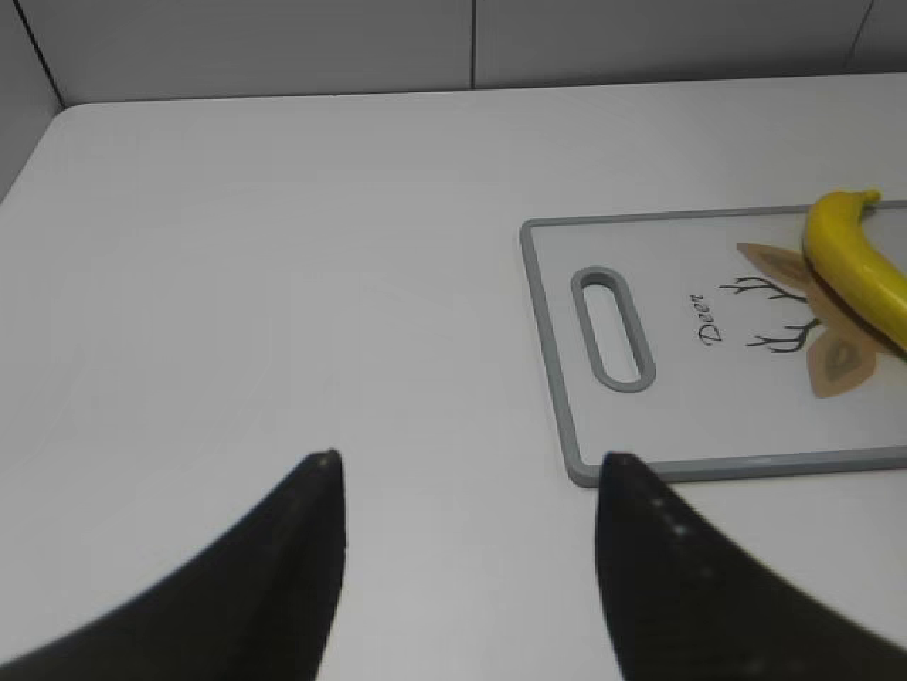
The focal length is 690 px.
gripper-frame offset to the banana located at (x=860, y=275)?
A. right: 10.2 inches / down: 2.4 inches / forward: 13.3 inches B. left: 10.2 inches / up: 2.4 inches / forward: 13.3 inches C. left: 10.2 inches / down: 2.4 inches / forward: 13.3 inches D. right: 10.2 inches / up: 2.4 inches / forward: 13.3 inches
A. right: 10.2 inches / down: 2.4 inches / forward: 13.3 inches
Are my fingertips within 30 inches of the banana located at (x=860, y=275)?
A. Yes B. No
A. Yes
